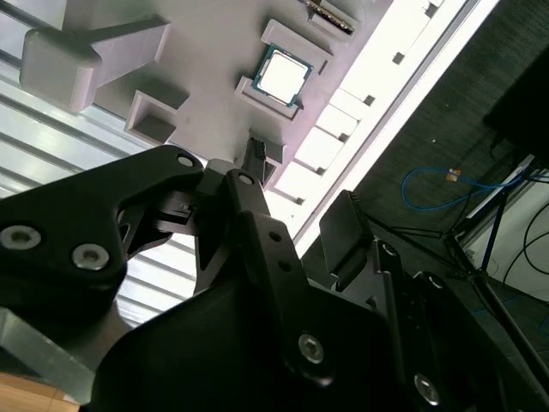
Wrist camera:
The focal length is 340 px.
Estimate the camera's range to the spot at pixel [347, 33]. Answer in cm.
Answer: It's 24.3 centimeters away.
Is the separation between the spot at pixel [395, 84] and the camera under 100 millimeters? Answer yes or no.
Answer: No.
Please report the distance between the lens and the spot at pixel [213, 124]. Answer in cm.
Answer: That's 30.7 centimeters.
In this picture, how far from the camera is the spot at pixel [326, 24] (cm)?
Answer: Maybe 23.9 centimeters.
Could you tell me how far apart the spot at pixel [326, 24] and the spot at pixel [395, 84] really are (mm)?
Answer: 87 millimeters or so.
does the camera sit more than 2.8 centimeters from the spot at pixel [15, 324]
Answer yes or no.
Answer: Yes.
